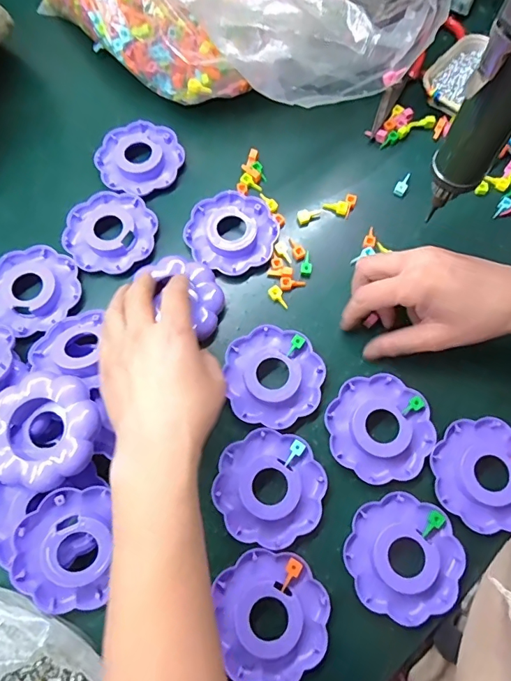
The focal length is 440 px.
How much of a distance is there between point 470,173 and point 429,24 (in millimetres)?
208

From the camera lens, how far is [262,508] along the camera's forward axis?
1.110 feet

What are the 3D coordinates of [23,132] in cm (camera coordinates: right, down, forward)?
(-25.0, -22.4, 47.8)

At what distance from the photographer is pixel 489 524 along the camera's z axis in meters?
0.34

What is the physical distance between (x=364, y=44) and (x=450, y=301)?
0.866 ft

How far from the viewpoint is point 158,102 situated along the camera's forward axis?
474 mm

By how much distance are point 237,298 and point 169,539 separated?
228 mm

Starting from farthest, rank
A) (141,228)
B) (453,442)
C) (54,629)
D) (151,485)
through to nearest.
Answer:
(141,228)
(453,442)
(54,629)
(151,485)

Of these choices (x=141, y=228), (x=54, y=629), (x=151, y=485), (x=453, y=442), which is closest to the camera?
(x=151, y=485)

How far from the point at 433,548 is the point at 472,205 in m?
0.32

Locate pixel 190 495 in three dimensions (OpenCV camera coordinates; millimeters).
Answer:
(-37, 89, 254)

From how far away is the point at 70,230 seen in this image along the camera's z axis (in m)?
0.42

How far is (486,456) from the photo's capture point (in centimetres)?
35.2

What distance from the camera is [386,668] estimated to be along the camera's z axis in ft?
1.03

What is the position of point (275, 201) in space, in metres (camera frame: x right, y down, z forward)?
(0.019, -0.136, 0.434)

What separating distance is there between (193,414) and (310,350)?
0.14m

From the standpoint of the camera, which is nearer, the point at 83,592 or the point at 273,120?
the point at 83,592

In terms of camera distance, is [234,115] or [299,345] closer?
[299,345]

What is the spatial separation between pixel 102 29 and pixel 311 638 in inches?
22.82

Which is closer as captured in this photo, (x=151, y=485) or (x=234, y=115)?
(x=151, y=485)

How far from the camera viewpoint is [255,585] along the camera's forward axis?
32.4cm

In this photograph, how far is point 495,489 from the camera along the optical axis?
344mm

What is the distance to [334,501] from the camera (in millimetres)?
355
